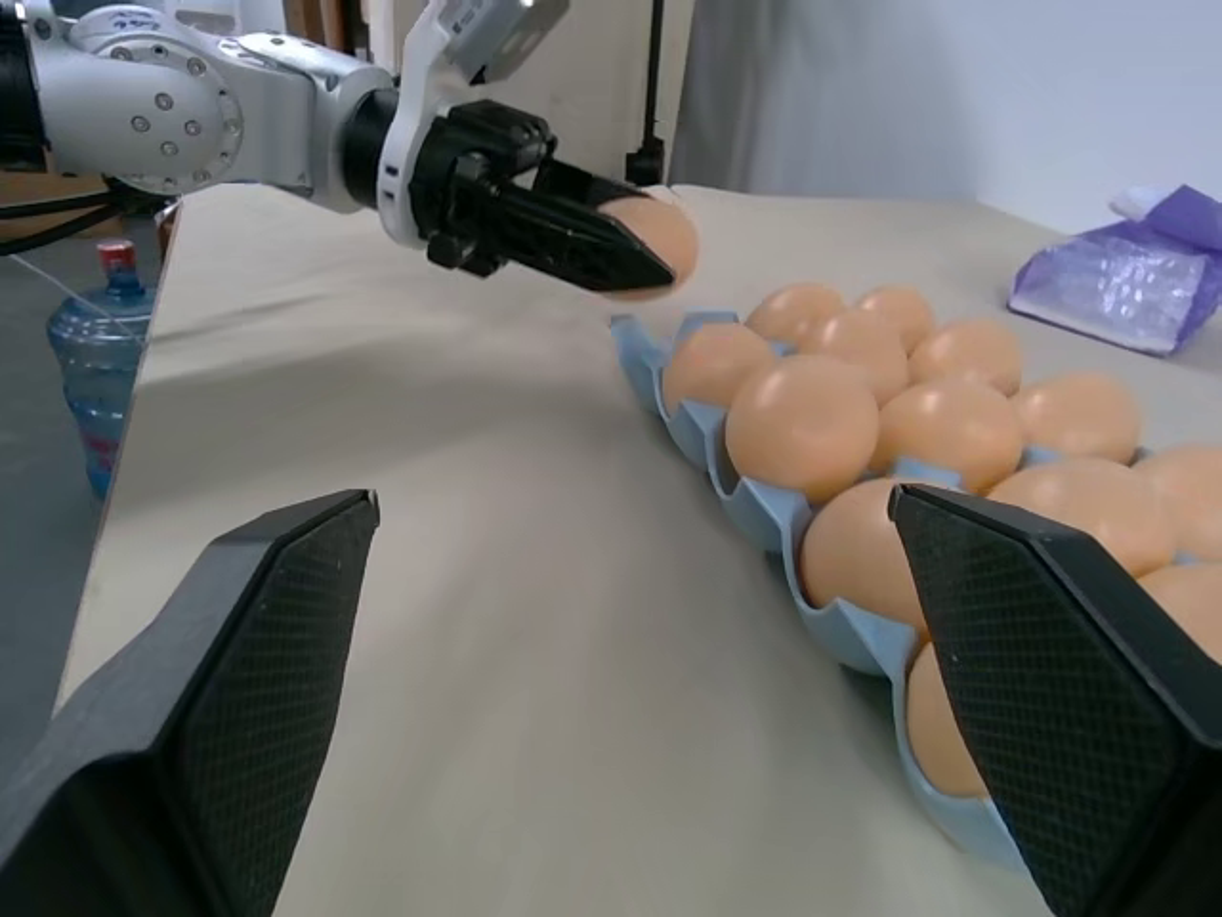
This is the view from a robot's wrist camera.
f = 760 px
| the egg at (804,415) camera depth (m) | 0.21 |
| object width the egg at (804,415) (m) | 0.04 |
